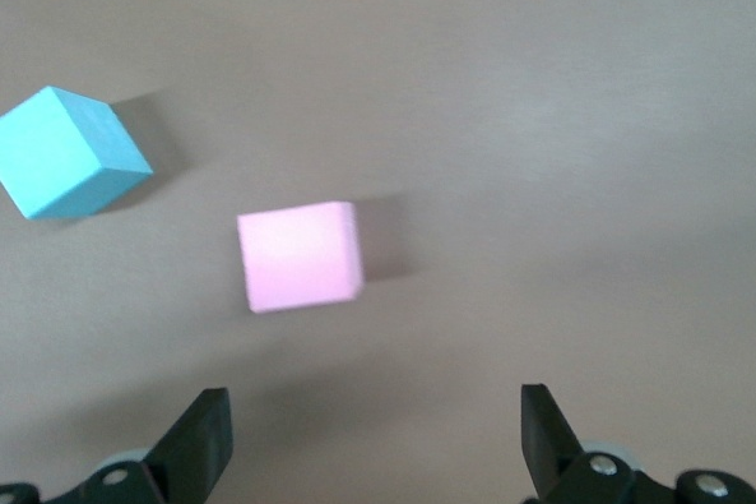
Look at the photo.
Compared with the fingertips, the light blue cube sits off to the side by 19.5 cm to the left.
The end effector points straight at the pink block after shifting 5.3 cm to the left and 2.1 cm up.
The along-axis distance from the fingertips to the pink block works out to 13.4 cm.
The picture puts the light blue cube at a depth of 29.6 cm.
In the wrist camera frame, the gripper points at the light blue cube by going up.
